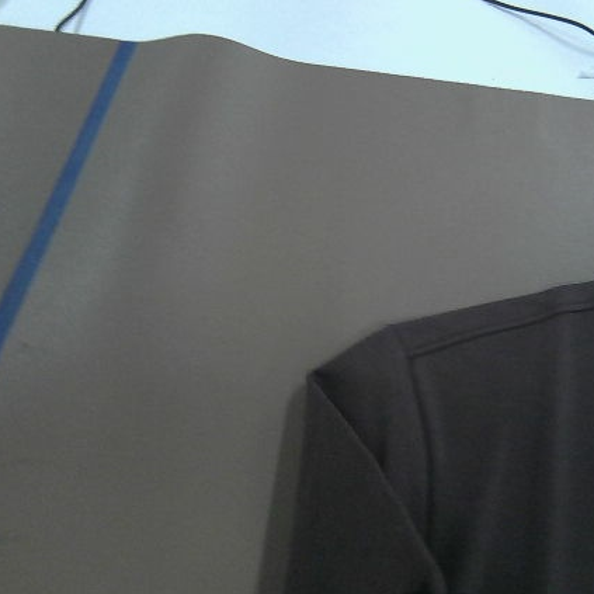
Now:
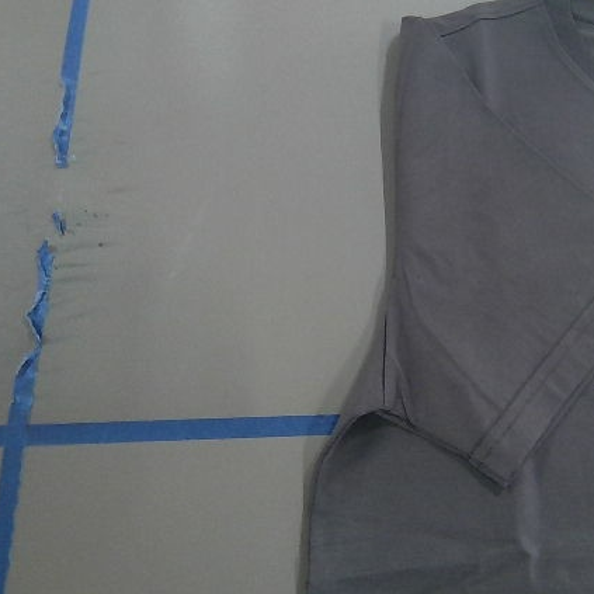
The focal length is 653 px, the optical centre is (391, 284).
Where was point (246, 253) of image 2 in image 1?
out of view
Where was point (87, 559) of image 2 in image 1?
out of view
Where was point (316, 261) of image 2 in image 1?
out of view
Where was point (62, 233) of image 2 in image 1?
out of view
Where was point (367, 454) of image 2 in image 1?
out of view
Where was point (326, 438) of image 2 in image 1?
out of view
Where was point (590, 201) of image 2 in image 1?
out of view
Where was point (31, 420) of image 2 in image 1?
out of view
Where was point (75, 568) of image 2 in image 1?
out of view
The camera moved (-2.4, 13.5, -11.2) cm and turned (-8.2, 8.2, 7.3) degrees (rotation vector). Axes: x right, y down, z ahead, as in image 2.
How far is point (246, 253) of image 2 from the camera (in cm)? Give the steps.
Match in image 1: out of view, so can't triangulate
Depth by eye ~ 35.4 cm
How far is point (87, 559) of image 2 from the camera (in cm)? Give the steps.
Match in image 1: out of view, so can't triangulate
Depth by eye ~ 29.1 cm
